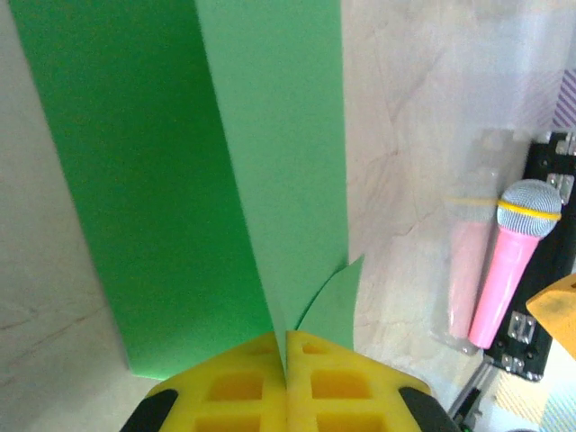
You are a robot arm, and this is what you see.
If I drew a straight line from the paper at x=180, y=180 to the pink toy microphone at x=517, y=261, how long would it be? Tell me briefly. Estimated: 36.7 cm.
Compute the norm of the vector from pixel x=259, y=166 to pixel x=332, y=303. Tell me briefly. Approximately 7.4 cm.
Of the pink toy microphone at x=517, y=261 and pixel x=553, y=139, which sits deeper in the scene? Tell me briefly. Farther: pixel x=553, y=139
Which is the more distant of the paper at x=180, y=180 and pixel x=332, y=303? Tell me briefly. Pixel x=332, y=303, it's more distant.
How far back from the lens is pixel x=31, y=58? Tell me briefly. About 6.4 cm from the camera.
